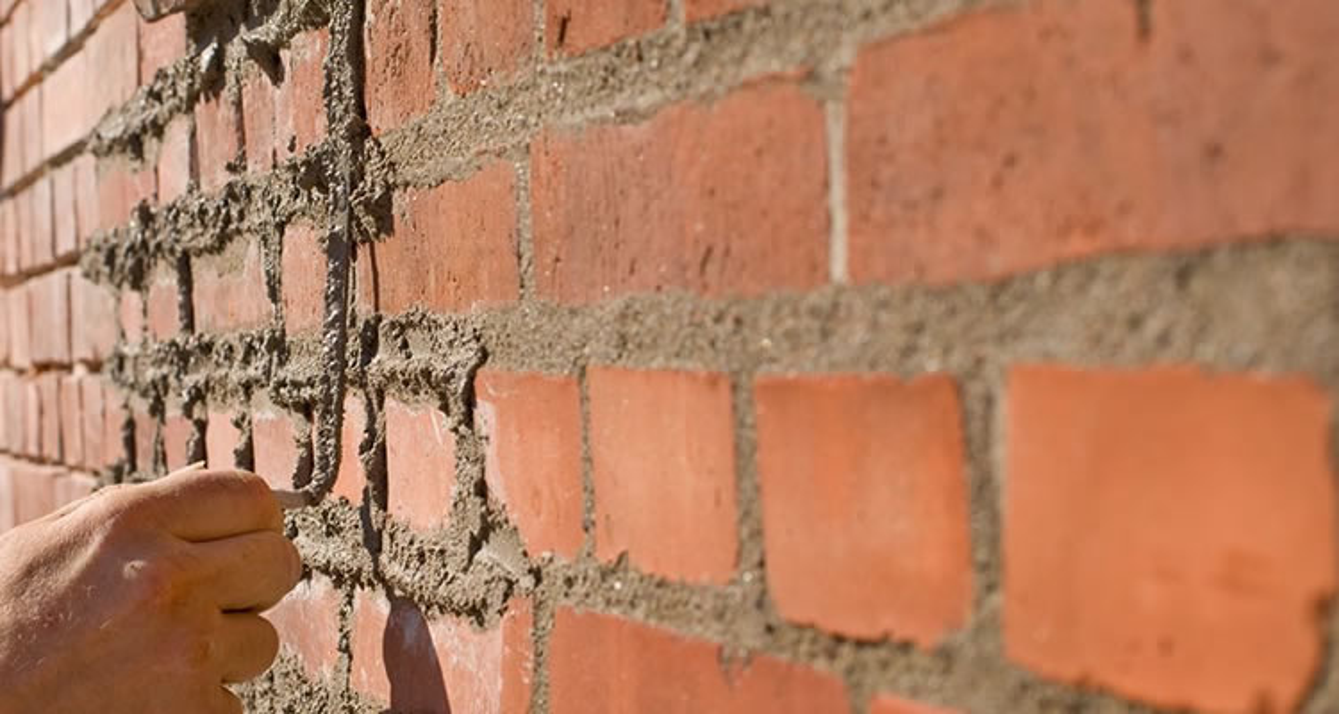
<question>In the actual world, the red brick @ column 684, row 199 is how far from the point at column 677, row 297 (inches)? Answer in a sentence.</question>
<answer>It's about 1.4 inches.</answer>
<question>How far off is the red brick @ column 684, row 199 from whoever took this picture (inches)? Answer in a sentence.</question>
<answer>The depth is 29.7 inches.</answer>
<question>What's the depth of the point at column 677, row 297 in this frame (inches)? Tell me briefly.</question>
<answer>Close to 29.9 inches.</answer>
